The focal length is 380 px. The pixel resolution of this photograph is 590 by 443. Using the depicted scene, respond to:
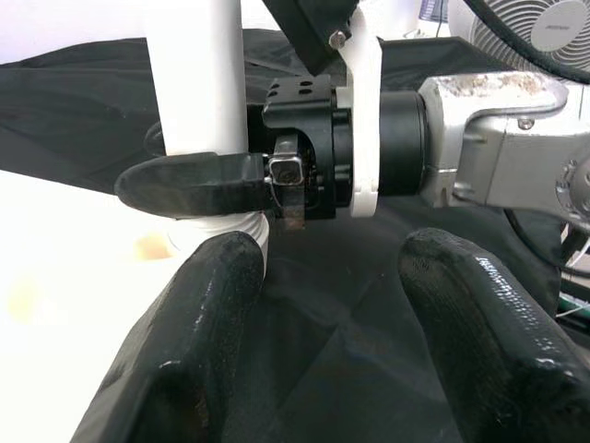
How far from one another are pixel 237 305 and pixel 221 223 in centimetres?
8.0

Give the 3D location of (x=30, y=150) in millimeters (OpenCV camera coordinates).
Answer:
(-230, -60, 321)

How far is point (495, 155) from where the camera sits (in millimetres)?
138

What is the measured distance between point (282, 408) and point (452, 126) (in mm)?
134

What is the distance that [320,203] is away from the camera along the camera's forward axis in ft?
0.470

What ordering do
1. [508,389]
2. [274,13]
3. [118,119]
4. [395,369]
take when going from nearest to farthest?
[508,389]
[274,13]
[395,369]
[118,119]

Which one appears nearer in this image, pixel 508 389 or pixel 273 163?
pixel 508 389

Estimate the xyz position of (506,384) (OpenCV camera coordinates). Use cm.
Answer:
(3.2, 2.5, 5.7)

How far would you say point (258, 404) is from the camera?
0.536 feet

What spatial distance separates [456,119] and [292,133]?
0.059m

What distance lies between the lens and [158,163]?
0.441 feet

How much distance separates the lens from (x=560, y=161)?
0.450 feet

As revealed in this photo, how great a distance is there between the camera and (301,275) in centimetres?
22.0

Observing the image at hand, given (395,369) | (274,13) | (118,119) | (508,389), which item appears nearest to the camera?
(508,389)

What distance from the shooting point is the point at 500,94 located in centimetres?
13.6

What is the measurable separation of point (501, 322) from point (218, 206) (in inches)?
3.92

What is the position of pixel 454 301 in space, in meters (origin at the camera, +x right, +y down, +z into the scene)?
(0.030, 0.015, 0.071)

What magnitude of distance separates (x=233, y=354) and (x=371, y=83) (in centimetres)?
9.6

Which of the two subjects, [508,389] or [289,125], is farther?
[289,125]

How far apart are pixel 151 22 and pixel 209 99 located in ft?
0.101

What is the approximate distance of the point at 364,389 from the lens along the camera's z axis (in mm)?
170

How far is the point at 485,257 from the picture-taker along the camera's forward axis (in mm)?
73

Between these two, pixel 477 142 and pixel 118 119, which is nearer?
pixel 477 142
